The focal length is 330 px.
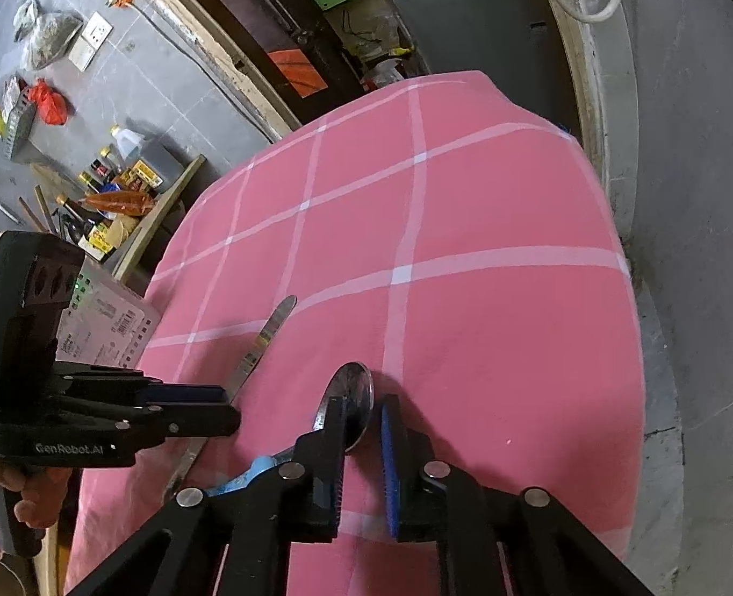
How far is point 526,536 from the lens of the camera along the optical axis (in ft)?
0.167

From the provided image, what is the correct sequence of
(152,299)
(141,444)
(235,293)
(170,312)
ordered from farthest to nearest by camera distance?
1. (152,299)
2. (170,312)
3. (235,293)
4. (141,444)

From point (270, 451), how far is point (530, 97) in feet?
3.894

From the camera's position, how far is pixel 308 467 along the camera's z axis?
7.7 cm

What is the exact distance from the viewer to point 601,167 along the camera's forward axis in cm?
65.0

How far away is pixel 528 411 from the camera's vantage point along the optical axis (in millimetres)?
95

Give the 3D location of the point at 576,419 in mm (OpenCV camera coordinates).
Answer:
(68, 38, 86)

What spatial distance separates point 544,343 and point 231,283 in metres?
0.239

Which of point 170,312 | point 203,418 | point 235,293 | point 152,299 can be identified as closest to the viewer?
point 203,418

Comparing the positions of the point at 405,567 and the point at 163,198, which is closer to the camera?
the point at 405,567

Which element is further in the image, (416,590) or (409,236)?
(409,236)

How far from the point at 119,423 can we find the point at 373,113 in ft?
0.974

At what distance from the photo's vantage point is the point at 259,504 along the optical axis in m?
0.061

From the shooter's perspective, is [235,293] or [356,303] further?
[235,293]

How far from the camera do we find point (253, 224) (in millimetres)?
295

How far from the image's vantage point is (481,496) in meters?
0.064

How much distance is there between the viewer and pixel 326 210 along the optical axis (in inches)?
9.45

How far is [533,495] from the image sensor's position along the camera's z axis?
61 mm

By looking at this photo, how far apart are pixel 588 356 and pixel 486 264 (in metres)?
0.056

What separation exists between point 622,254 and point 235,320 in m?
0.241

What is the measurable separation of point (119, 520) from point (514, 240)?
12.92 inches

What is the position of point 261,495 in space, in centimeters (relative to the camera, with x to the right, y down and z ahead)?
(-2.4, 4.5, 6.4)

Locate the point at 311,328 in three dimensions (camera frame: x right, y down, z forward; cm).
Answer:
(-2.7, 1.5, 16.3)
